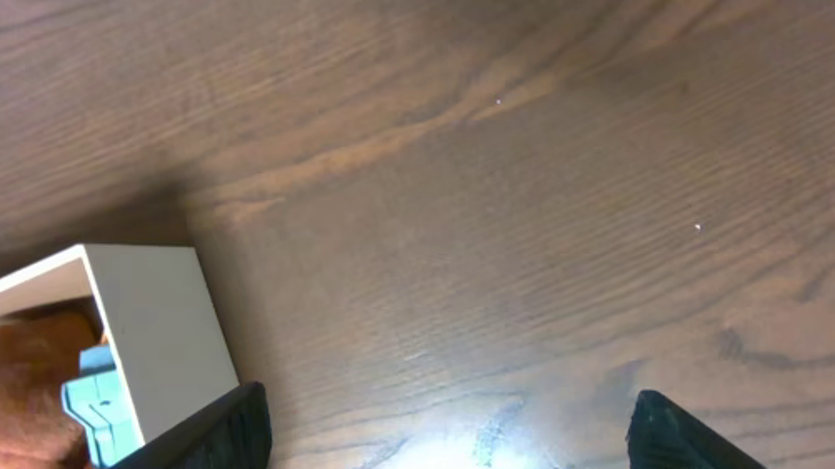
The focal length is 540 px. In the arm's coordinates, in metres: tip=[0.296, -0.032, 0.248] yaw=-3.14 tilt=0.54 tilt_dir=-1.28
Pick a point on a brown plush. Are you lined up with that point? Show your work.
Brown plush: pixel (5, 426)
Going straight down, the gripper lands at: (514, 321)
Offset right in the image ≈ -0.290 m
Offset up in the image ≈ -0.062 m
Image right, in the arm's axes = (cos(yaw), sin(yaw)) = (cos(-3.14), sin(-3.14)) = (-1.000, -0.002)
Image up, in the arm's axes = (-sin(yaw), cos(yaw)) = (0.002, -1.000)
Move = offset right · image right + offset up · image up = -0.290 · (-1.000, -0.002) + (-0.062) · (0.002, -1.000) = (0.290, 0.063) m
Target = tip + move = (0.296, -0.032) + (0.290, 0.063) = (0.586, 0.031) m
Distance to move = √(0.290² + 0.063²) = 0.297 m
Lined up (within 0.02 m)? 0.297 ≥ 0.02, so no
